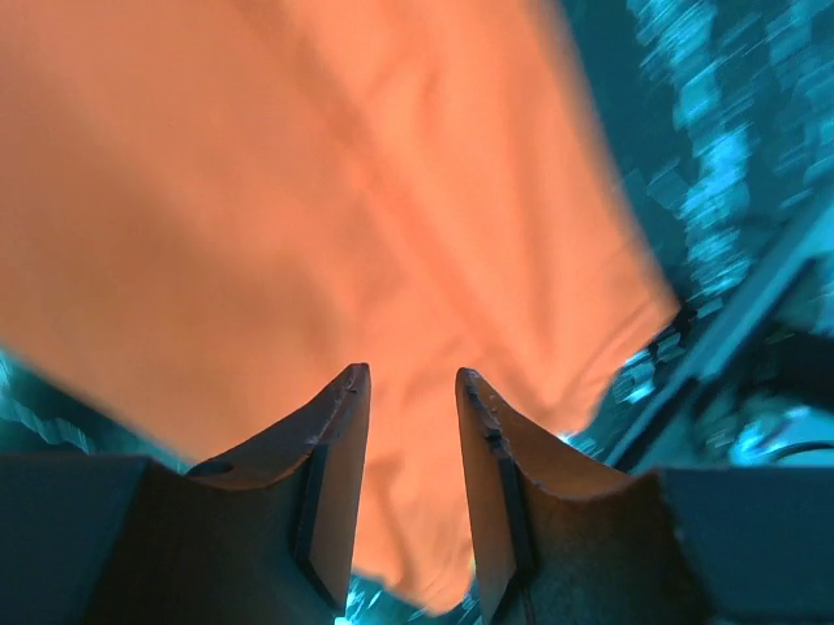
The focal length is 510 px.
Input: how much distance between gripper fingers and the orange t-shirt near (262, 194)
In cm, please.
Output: 8.4
